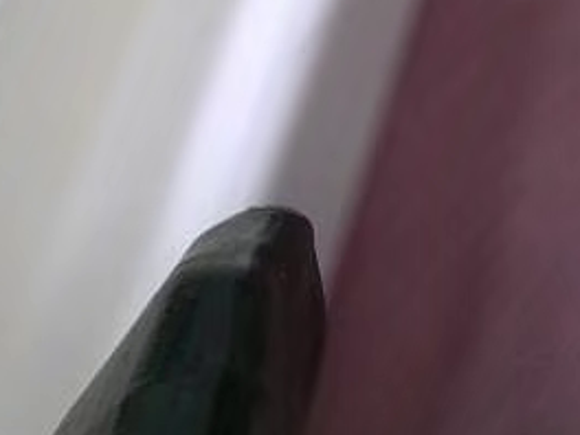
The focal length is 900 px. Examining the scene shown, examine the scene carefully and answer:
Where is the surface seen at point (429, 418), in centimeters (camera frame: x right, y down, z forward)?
(2.0, 2.9, 13.0)

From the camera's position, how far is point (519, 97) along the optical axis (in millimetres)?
150

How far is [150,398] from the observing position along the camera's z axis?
0.066 m

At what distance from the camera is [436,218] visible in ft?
0.470

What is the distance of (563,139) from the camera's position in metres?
0.150

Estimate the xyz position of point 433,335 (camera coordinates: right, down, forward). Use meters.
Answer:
(0.022, 0.018, 0.135)

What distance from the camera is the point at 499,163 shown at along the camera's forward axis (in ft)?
0.483

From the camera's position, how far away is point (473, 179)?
14.6 cm

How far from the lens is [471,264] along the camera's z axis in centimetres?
14.1

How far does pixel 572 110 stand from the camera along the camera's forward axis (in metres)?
0.151

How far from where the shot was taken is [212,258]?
8.2 centimetres
